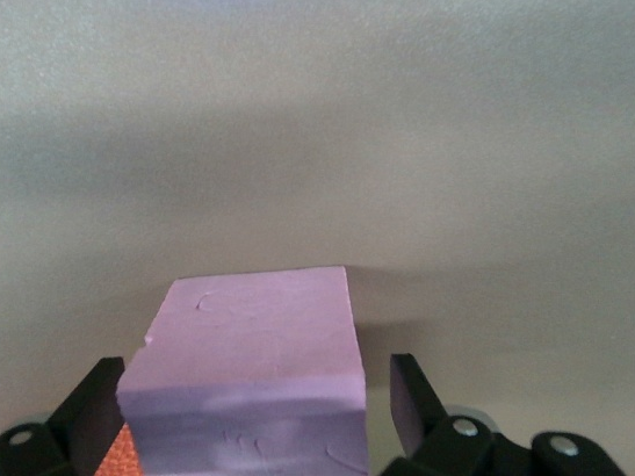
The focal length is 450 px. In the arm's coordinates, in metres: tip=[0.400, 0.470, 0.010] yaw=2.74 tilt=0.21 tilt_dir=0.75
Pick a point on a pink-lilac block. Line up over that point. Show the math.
Pink-lilac block: at (251, 366)
Going straight down, the gripper lands at: (264, 340)
Error right in the image ≈ 0.004 m
Error up in the image ≈ 0.029 m, ignoring height (the point only appears below the landing spot because of the viewpoint)
Image right, in the arm's axes = (cos(yaw), sin(yaw)) = (cos(2.74), sin(2.74)) = (-0.920, 0.391)
Image up, in the arm's axes = (-sin(yaw), cos(yaw)) = (-0.391, -0.920)
Move = error right × image right + error up × image up = 0.004 × (-0.920, 0.391) + 0.029 × (-0.391, -0.920) = (-0.015, -0.025) m
Target = tip + move = (0.400, 0.470) + (-0.015, -0.025) = (0.385, 0.445) m
Length of the move = √((-0.015)² + (-0.025)²) = 0.029 m
Lined up before the move (within 0.02 m)? 0.029 ≥ 0.02, so no
